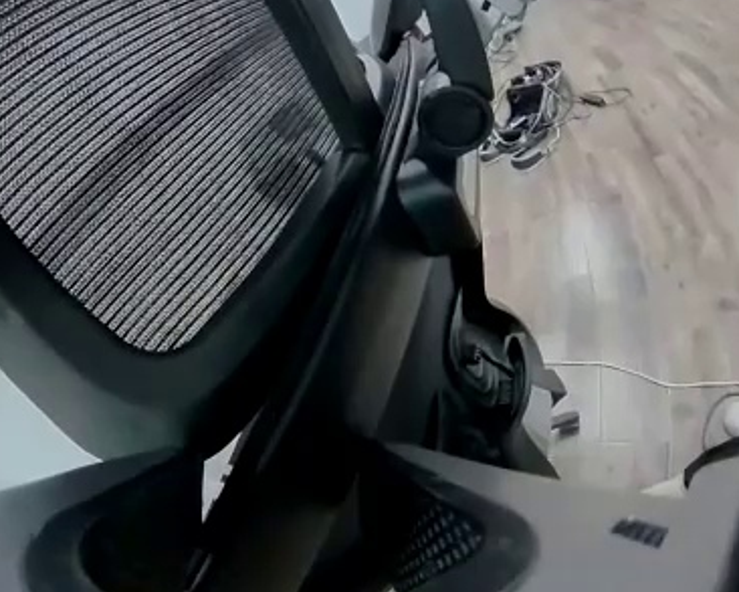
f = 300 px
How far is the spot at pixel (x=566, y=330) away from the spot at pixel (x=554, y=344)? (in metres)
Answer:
0.065
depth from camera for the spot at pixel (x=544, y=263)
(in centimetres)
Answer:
119.2
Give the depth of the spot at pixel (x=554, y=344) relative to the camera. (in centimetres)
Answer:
103.3
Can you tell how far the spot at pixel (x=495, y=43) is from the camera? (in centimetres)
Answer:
222.0
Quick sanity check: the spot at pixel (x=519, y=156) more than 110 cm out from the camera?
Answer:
yep
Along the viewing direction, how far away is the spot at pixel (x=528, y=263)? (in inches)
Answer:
48.5
